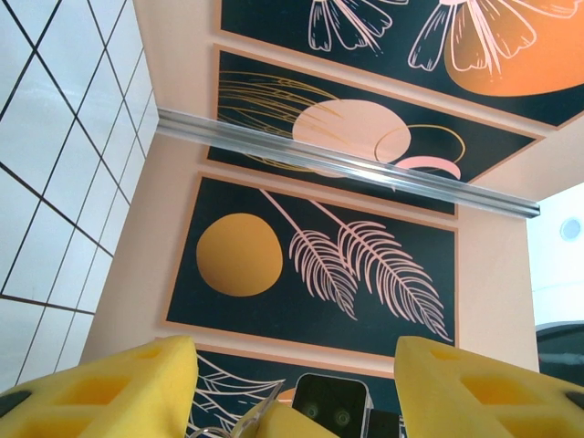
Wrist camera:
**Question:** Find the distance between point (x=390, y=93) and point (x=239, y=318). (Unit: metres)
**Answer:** Straight line: 0.505 metres.

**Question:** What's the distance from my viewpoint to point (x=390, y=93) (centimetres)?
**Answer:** It's 63.2 centimetres away.

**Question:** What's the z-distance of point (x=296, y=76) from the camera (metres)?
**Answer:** About 0.625 metres.

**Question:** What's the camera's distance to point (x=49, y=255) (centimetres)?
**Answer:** 40.7 centimetres or so.

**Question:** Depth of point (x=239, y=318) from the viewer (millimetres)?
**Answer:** Maybe 712 millimetres.

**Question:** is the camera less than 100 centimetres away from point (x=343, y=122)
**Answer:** Yep

